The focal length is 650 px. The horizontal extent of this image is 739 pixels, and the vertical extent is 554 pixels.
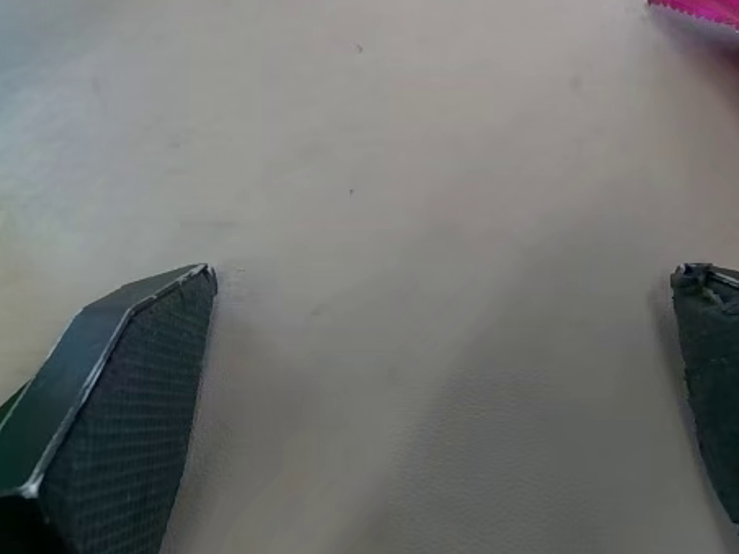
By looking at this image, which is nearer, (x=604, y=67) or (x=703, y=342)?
(x=703, y=342)

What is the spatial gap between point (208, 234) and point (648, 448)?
78 millimetres

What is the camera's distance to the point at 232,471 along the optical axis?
9.0 centimetres

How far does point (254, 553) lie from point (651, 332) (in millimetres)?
68

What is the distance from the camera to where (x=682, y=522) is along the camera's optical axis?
0.088m

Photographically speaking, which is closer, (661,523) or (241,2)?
(661,523)

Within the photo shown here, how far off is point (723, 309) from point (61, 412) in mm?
79

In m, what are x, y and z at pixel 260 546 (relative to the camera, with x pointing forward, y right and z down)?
(0.086, -0.014, 0.035)

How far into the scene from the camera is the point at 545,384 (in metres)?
0.098

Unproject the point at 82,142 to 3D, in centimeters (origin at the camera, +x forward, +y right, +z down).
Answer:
(12.2, -5.5, -2.6)

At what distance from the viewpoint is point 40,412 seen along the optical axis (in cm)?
6.3

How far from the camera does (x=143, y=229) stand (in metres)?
0.112

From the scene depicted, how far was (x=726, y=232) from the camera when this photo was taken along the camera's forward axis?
0.115m

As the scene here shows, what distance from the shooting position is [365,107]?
0.130 m

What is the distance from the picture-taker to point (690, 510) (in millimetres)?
89

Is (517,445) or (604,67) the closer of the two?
(517,445)

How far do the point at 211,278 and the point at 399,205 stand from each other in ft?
0.117

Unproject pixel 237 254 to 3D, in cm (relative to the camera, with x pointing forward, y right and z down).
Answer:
(11.0, -2.2, -0.4)

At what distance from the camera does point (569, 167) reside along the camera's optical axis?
0.403 feet

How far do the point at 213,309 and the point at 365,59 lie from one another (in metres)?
0.067
